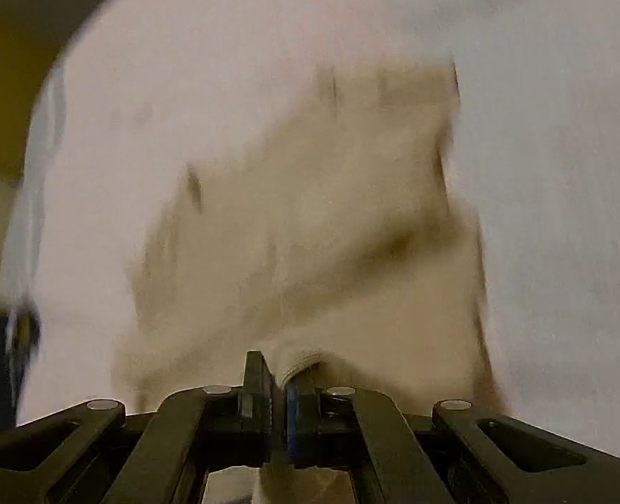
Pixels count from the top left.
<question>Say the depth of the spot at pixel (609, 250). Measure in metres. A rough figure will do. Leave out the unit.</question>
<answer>0.25</answer>
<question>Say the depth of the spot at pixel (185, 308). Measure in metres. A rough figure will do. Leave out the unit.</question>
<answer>0.52</answer>
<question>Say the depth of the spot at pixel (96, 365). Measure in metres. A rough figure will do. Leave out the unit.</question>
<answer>0.67</answer>
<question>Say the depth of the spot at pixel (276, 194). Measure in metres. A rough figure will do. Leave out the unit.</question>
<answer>0.48</answer>
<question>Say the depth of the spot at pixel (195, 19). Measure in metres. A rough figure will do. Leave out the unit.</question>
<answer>0.78</answer>
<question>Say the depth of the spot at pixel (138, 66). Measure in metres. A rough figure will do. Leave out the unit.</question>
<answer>0.89</answer>
